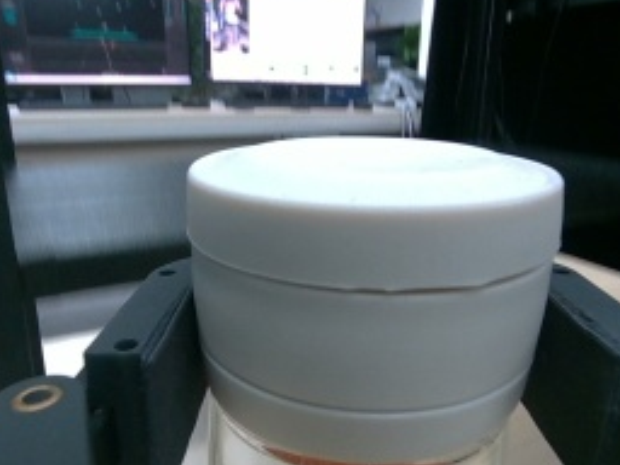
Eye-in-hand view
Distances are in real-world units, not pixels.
the point at <240, 13> distance from the point at <76, 42>	0.54 m
the point at <284, 129> distance from the point at <240, 102>	0.40 m
the point at <471, 105> distance from the point at <66, 32>	1.14 m
